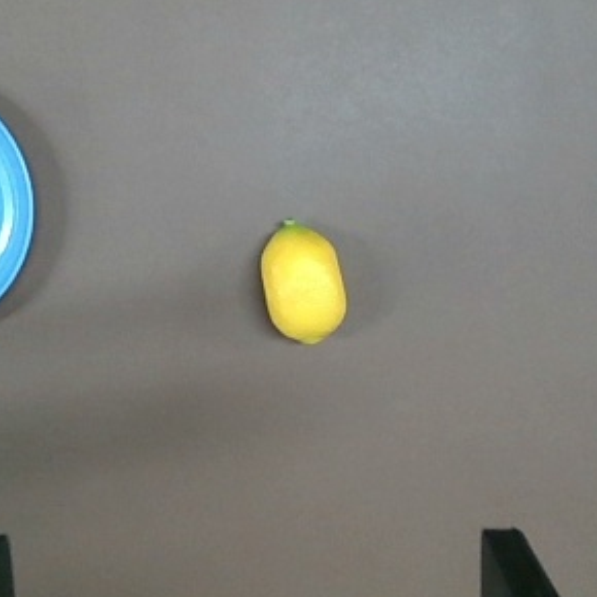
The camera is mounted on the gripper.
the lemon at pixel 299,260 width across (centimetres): 5.6
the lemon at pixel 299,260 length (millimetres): 90
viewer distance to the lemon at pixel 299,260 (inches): 22.2
